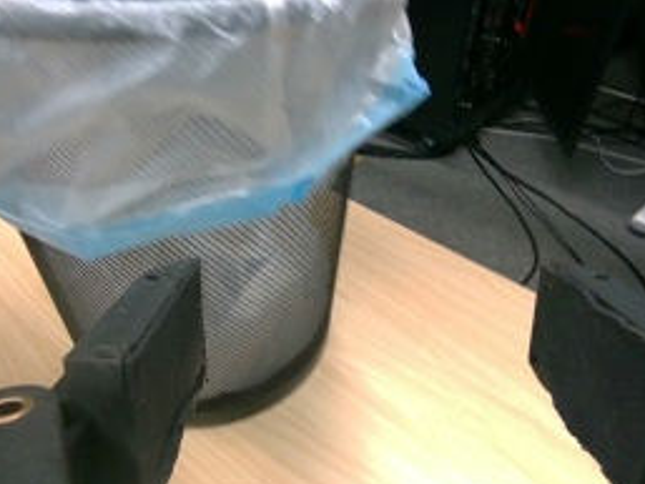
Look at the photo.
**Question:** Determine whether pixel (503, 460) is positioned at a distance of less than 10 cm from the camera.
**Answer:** no

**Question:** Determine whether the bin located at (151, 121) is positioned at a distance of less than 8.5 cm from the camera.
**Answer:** no

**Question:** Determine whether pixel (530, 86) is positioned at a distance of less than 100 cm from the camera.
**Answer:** no

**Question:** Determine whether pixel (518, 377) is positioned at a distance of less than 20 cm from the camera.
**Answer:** no

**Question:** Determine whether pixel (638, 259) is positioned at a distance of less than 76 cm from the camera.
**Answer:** no

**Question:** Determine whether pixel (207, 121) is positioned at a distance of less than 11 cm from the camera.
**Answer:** no

